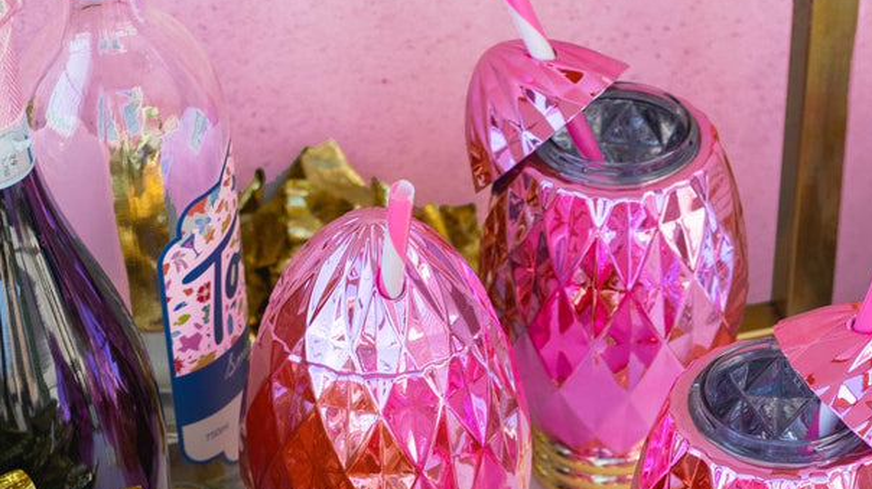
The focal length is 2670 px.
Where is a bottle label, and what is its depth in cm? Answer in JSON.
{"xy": [207, 320], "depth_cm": 90.7}
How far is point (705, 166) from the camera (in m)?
0.92
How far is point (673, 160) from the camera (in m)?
0.91
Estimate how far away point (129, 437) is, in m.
0.88
